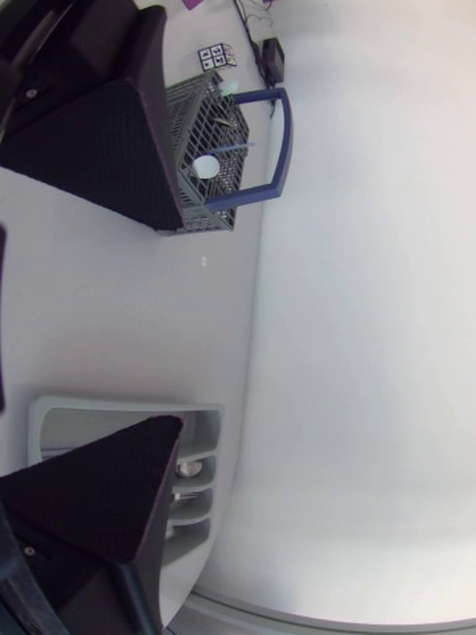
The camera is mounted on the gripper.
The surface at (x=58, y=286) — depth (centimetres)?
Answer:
28.7
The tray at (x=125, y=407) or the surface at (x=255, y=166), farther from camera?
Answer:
surface at (x=255, y=166)
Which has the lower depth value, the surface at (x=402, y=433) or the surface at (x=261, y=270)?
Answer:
surface at (x=402, y=433)
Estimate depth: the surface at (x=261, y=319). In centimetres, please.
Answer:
80.8
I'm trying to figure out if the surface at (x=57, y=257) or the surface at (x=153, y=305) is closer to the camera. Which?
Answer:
surface at (x=57, y=257)
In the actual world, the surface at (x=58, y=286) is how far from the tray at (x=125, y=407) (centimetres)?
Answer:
15.8
